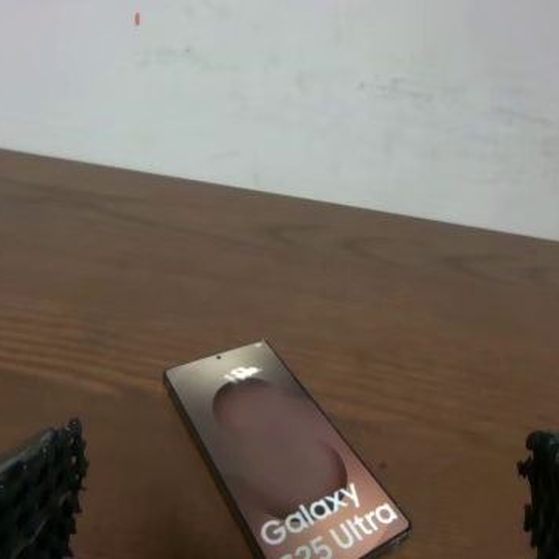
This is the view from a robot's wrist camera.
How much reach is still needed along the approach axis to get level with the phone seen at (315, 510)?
Roughly 11 cm ahead of the tips.

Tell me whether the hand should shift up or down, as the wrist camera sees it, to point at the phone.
That's a move down.

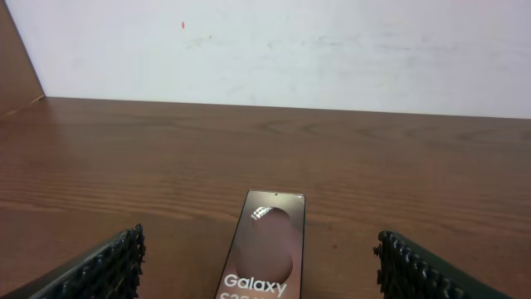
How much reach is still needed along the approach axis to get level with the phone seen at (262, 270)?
Roughly 11 cm ahead of the tips.

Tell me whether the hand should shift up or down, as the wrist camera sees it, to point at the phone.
That's a move down.

